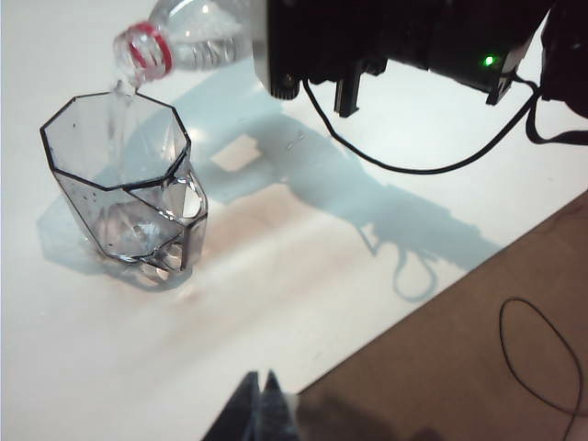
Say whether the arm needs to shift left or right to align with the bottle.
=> Left.
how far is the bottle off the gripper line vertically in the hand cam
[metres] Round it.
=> Up: 0.06 m.
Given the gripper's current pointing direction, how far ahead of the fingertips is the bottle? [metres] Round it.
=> Approximately 0.21 m.
